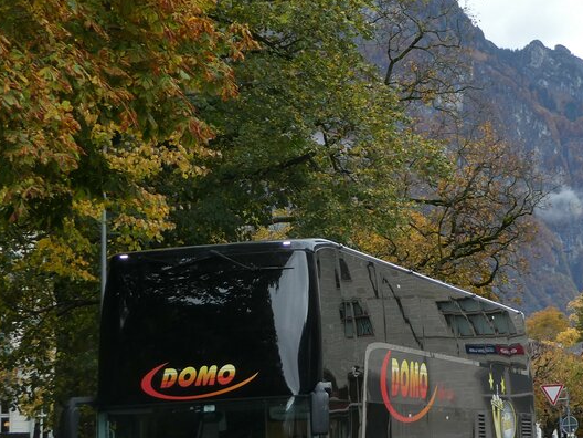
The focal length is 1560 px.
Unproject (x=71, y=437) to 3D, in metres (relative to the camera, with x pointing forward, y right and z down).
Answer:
(16.23, -2.26, 2.24)

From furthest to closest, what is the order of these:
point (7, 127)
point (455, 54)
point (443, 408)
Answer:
point (455, 54) > point (443, 408) > point (7, 127)

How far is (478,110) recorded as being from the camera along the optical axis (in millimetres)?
42959

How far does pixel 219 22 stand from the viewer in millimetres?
27689

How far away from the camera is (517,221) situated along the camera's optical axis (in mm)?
45777

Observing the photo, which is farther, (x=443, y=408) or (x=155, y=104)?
(x=443, y=408)

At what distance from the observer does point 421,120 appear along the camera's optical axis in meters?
38.6

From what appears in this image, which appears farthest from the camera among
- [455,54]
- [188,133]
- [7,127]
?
[455,54]

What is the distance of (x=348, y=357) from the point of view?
16914 mm

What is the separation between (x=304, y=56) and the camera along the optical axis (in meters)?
28.0

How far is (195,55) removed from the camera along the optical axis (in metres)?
16.6

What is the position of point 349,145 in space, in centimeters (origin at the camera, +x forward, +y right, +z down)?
(2970, 111, -140)

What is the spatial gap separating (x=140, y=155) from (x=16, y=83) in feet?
32.7

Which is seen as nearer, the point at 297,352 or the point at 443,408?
the point at 297,352

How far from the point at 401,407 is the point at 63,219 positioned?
466cm

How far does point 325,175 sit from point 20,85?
15.3 m

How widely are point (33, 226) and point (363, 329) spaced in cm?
537

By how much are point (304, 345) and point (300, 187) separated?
1285 centimetres

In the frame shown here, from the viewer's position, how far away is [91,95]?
48.1ft

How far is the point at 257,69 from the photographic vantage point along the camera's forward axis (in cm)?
2747

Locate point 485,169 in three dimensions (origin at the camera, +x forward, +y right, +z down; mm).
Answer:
(45975, 5752, -1455)

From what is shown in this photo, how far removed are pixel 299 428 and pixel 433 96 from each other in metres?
22.1
